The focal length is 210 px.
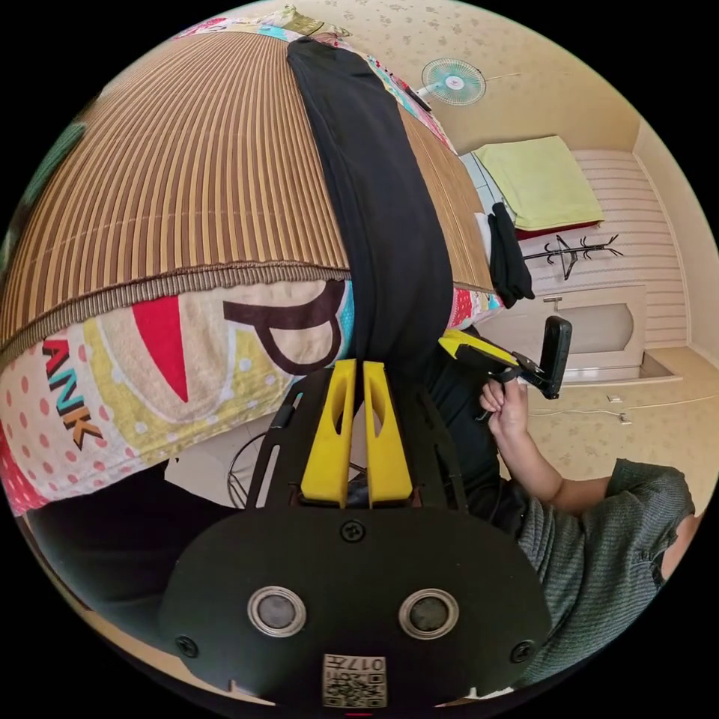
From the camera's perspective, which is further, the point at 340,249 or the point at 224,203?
the point at 340,249

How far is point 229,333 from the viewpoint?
12.9 cm

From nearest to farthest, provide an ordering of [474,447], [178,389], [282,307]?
[178,389]
[282,307]
[474,447]

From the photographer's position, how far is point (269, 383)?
0.530ft

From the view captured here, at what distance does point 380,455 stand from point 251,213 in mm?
194

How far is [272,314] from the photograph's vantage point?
15.0cm

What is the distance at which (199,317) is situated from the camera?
113mm

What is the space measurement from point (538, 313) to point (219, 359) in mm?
2688

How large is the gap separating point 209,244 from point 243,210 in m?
0.045

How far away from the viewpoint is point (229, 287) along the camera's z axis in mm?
125

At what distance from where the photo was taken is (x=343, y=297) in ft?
0.649

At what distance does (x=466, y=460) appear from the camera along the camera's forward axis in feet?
1.406

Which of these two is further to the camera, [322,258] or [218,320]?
[322,258]

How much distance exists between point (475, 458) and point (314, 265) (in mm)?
501

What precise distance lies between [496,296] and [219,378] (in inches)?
39.99

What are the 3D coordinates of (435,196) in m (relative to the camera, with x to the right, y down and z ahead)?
(0.198, -0.465, 0.445)

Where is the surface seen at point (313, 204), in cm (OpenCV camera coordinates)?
(-5.0, -16.7, 17.7)

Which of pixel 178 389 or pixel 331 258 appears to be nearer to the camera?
pixel 178 389

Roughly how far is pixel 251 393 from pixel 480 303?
2.273ft

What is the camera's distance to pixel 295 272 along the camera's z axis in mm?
161

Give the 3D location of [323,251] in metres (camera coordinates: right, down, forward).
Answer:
(-0.037, -0.110, 0.181)

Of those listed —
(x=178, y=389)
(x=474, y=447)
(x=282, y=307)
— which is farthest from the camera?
(x=474, y=447)

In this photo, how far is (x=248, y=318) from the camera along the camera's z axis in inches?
5.40
